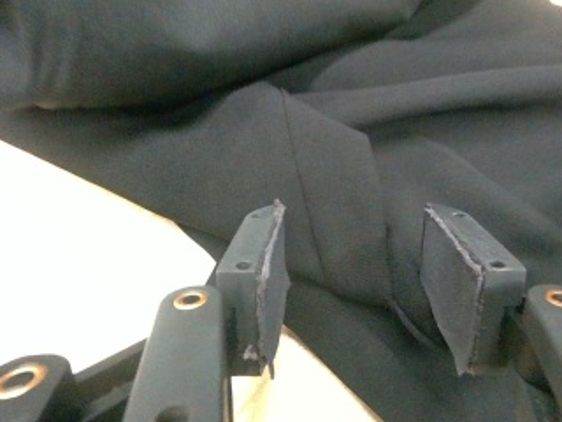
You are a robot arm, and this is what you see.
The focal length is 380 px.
So how much further back is the point at (199, 190) than the point at (218, 317), then? Roughly 51 millimetres farther from the camera.
How much distance separates the camera from the cloth near (332, 218)? The depth is 108 millimetres.
Distance of the point at (197, 72) relative to the cloth near (332, 218)? It's about 58 millimetres.
How much farther off is the point at (285, 99) than the point at (438, 357)? It's 38 millimetres deeper.
